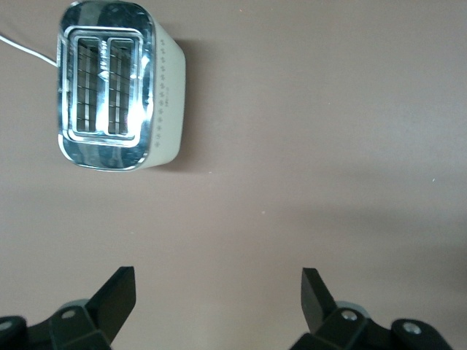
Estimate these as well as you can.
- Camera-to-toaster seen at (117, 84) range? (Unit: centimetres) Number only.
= 44.7
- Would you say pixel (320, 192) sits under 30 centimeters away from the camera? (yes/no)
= no
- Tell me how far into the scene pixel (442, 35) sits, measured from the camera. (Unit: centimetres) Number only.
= 51.7
